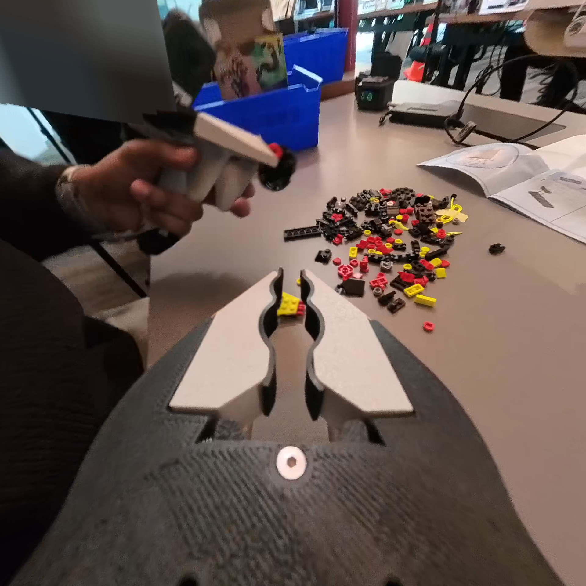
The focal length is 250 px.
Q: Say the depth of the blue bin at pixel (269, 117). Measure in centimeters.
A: 44.2cm
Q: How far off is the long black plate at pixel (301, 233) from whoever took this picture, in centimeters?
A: 31.3cm
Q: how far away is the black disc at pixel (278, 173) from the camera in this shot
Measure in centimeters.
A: 17.6cm
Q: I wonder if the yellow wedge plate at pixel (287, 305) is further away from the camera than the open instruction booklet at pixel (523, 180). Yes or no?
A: no
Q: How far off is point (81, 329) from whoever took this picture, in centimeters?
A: 21.5cm
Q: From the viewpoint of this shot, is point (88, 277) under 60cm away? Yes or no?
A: no
